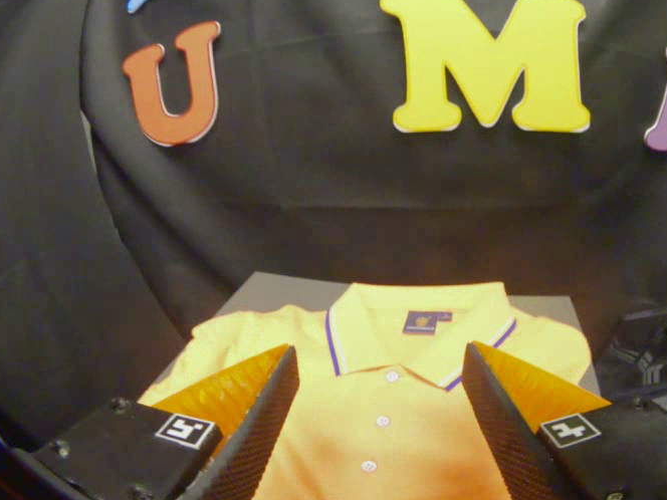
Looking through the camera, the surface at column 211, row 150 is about 0.640 m away.
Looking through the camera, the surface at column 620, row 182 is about 0.465 m away.
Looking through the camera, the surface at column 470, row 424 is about 0.163 m away.
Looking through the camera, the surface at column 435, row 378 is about 0.201 m away.
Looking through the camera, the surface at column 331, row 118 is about 0.532 m away.
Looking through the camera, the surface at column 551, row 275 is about 0.646 m away.
